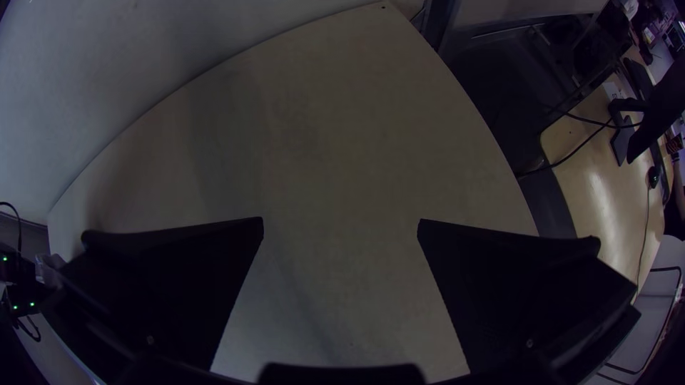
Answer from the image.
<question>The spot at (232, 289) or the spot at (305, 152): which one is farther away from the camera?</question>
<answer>The spot at (305, 152)</answer>
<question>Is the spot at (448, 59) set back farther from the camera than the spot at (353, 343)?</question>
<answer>Yes</answer>
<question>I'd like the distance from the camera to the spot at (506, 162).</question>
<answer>11.1 in</answer>
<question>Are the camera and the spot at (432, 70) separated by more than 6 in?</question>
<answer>Yes</answer>
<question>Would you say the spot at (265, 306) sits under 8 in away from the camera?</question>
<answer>No</answer>
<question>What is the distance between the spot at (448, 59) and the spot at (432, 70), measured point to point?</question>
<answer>17.1 in</answer>
